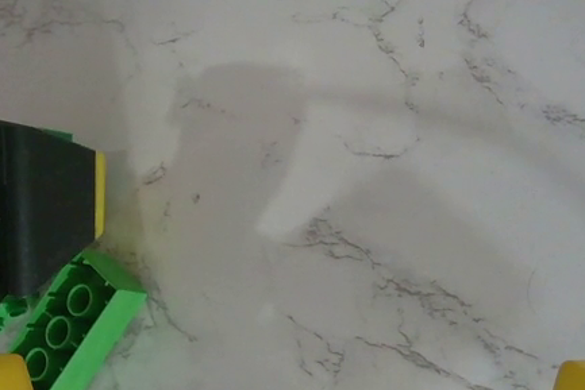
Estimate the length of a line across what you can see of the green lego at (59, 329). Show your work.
Actual span: about 3.6 cm
Edge pixels: (34, 312), (104, 359)
Span in the image = sqrt((104 - 34)^2 + (359 - 312)^2) = 84 px
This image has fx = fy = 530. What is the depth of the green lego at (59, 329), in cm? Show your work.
Distance = focal length * actual span / span in the image = 530 * 3.6 / 84 = 22.7 cm
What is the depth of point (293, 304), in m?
0.205
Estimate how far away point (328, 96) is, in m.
0.225
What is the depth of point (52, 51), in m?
0.302
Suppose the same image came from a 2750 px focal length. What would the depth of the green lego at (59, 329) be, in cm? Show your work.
Distance = focal length * actual span / span in the image = 2750 * 3.6 / 84 = 117.9 cm
